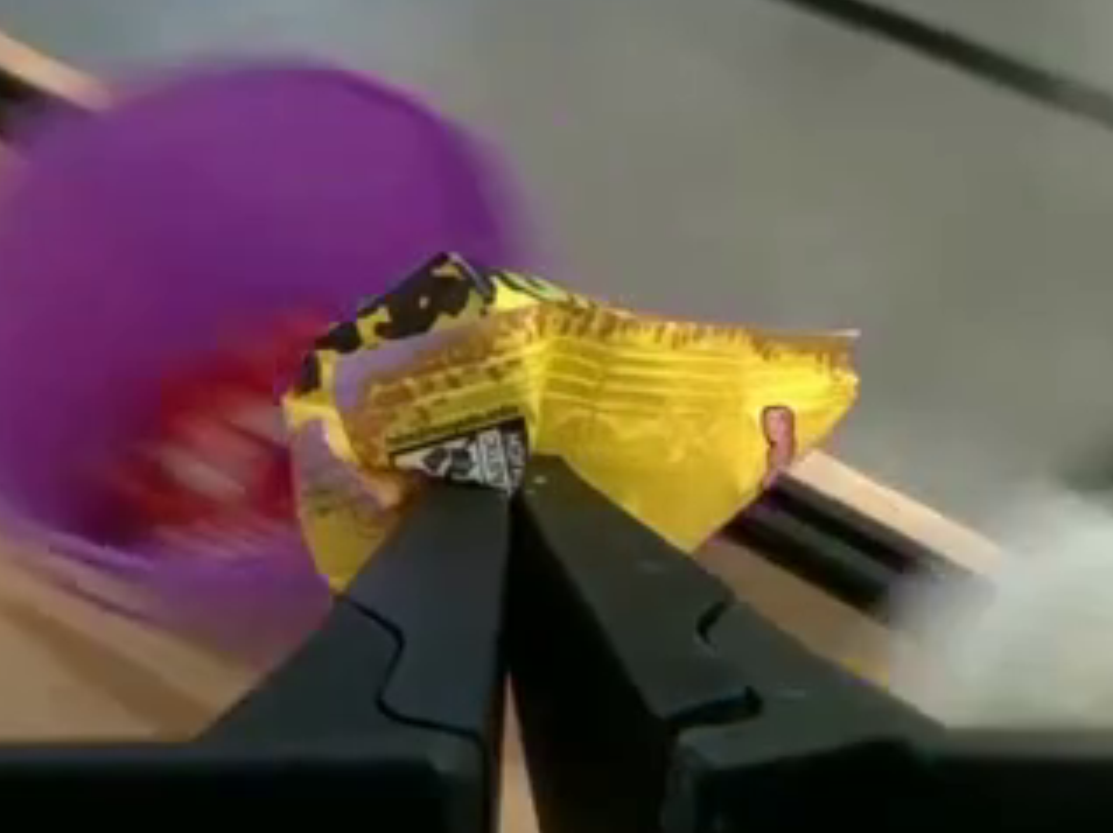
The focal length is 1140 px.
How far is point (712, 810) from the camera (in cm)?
5.4
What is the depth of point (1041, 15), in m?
1.731
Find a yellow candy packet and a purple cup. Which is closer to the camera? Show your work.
Yellow candy packet: pixel (481, 372), depth ≈ 10.5 cm
Purple cup: pixel (211, 208), depth ≈ 33.4 cm
Depths: 10.5 < 33.4
Closer to the camera: yellow candy packet
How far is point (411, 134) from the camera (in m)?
0.301
